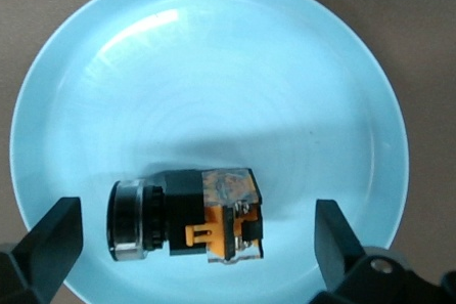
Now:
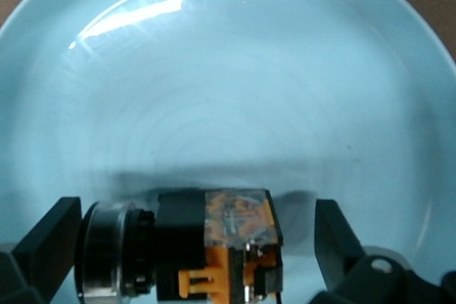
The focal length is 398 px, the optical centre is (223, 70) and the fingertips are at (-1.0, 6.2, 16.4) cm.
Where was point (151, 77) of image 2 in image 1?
[157, 83]
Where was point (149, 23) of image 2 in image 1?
[155, 41]
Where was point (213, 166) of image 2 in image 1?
[207, 150]
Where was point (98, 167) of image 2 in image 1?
[116, 154]
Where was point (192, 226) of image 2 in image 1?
[193, 194]
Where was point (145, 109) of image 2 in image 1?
[153, 107]
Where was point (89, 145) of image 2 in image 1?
[108, 138]
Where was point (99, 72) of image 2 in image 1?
[116, 80]
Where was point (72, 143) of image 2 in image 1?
[94, 137]
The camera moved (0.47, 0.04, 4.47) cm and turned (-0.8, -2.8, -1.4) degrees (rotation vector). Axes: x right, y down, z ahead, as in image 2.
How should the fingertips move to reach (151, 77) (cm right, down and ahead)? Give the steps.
Match in image 1: (157, 83)
Lens distortion: small
With the camera's turn undone = (157, 83) rotated by (0.8, 2.8, 1.4) degrees = (177, 76)
Shift in x = 177 − 151 = 26 px
Pixels from centre = 177 − 223 = -46 px
Depth = (focal length × move right − pixels from centre × move ahead) / shift = (398 × 0.47 − (-46) × 4.47) / 26 = (187.06 − (-205.62)) / 26 = 392.68 / 26 = 15.1 cm
Right of the camera = (x − centre x) × depth / focal length = (151 − 223) × 15.1 / 398 = -2.7 cm
Down from the camera = (y − centre y) × depth / focal length = (77 − 70) × 15.1 / 398 = 0.3 cm
Offset = (right, down, depth) − fingertips = (-2.7, 0.3, 15.1) − (-1.0, 6.2, 16.4) = (-1.7, -5.9, -1.3) cm
If I closed now, would that point be between the fingertips? no
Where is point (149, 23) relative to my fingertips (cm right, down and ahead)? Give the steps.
Match in image 1: (155, 41)
Lens distortion: small
With the camera's turn undone = (155, 41) rotated by (0.8, 2.8, 1.4) degrees = (176, 34)
Shift in x = 176 − 149 = 27 px
Pixels from centre = 176 − 223 = -47 px
Depth = (focal length × move right − pixels from centre × move ahead) / shift = (398 × 0.47 − (-47) × 4.47) / 27 = (187.06 − (-210.09)) / 27 = 397.15 / 27 = 14.7 cm
Right of the camera = (x − centre x) × depth / focal length = (149 − 223) × 14.7 / 398 = -2.7 cm
Down from the camera = (y − centre y) × depth / focal length = (23 − 70) × 14.7 / 398 = -1.7 cm
Offset = (right, down, depth) − fingertips = (-2.7, -1.7, 14.7) − (-1.0, 6.2, 16.4) = (-1.7, -7.9, -1.7) cm
If I closed now, would that point be between the fingertips? no
